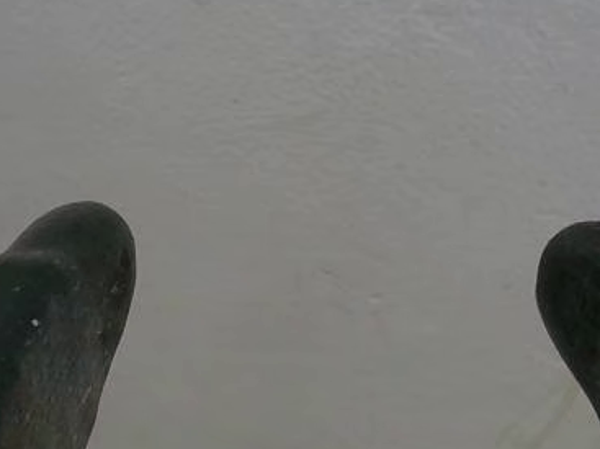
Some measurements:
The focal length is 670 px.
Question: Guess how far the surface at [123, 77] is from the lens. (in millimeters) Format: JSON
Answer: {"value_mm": 340}

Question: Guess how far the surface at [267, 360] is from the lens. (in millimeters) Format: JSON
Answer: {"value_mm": 478}

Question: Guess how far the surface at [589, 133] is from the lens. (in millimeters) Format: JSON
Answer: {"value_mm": 340}

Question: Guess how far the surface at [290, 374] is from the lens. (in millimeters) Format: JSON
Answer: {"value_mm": 487}

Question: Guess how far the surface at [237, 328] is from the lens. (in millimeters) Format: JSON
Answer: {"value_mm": 460}

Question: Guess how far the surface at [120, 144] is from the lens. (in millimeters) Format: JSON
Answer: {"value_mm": 368}

